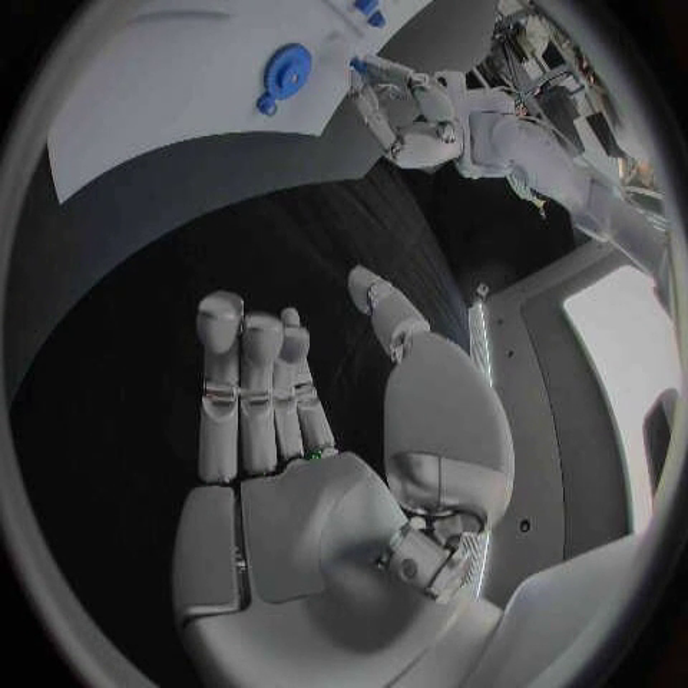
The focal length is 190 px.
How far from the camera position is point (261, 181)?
291mm

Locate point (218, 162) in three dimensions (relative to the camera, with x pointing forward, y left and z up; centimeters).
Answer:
(18.4, 16.0, 19.2)

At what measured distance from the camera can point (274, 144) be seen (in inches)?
9.24

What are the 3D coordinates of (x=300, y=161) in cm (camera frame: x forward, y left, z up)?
(32.6, 7.9, 29.9)

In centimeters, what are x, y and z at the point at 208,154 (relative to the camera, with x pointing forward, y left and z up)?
(16.0, 15.9, 18.5)

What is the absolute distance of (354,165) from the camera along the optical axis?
0.538 metres

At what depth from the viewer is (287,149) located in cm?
26.9

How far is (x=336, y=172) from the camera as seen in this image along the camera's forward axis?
19.50 inches

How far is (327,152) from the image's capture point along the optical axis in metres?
0.365

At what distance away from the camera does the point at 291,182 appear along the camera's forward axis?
1.231 ft

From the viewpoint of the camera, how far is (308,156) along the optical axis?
33.3cm

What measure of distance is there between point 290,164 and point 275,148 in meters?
0.071

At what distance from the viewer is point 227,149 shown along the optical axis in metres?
0.178
